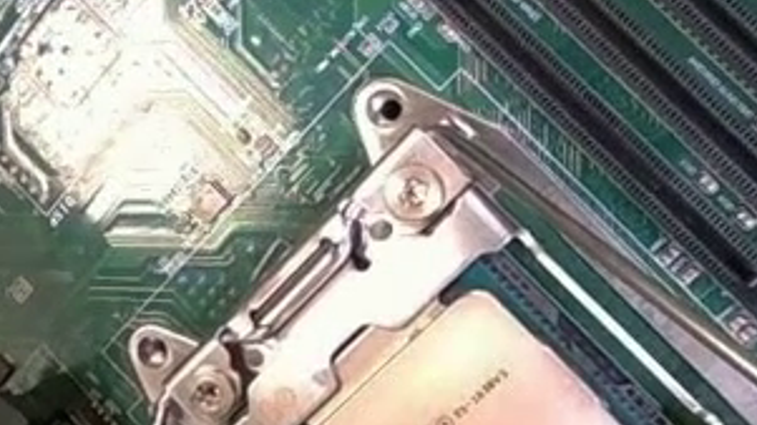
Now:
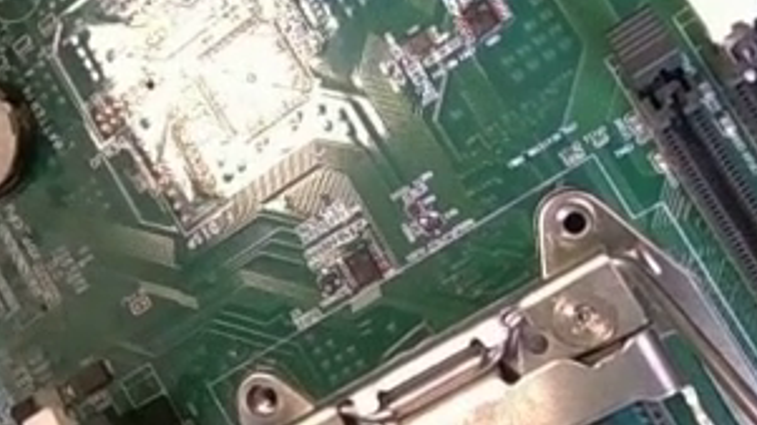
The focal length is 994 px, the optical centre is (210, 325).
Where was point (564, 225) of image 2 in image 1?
[381, 113]
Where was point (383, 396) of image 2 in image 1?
[254, 314]
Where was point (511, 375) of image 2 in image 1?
[364, 264]
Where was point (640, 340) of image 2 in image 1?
[468, 198]
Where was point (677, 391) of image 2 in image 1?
[513, 236]
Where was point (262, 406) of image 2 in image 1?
[154, 357]
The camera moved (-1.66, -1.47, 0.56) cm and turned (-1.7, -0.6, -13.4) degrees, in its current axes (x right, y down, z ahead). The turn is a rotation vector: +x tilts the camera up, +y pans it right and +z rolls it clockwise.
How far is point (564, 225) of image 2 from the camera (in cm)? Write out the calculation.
Same point in image 1: (381, 113)
Lens distortion: small
Corrected for the turn = (381, 113) rotated by (1.7, 0.6, 13.4) degrees = (441, 129)
Parallax in x = 441 − 564 = -123 px
Pixels from centre = 441 − 210 = 231 px
Depth = (focal length × move right − pixels from centre × move ahead) / parallax = (994 × (-1.66) − 231 × 0.56) / (-123) = (-1650.04 − 129.36) / (-123) = -1779.4 / (-123) = 14.5 cm
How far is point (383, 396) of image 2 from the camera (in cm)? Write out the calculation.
Same point in image 1: (254, 314)
Lens distortion: small
Corrected for the turn = (254, 314) rotated by (1.7, 0.6, 13.4) degrees = (269, 296)
Parallax in x = 269 − 383 = -114 px
Pixels from centre = 269 − 210 = 59 px
Depth = (focal length × move right − pixels from centre × move ahead) / parallax = (994 × (-1.66) − 59 × 0.56) / (-114) = (-1650.04 − 33.04) / (-114) = -1683.08 / (-114) = 14.8 cm
